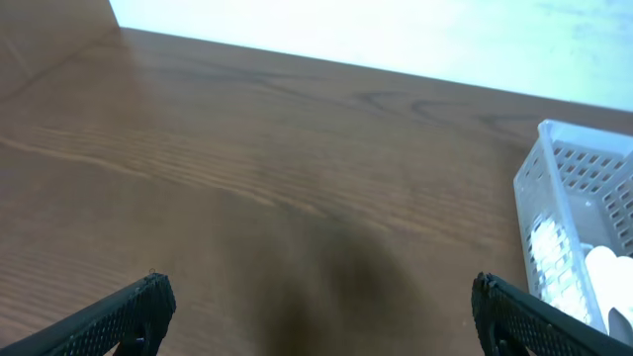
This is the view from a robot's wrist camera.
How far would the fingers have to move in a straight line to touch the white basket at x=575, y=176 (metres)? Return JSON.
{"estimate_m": 0.437}
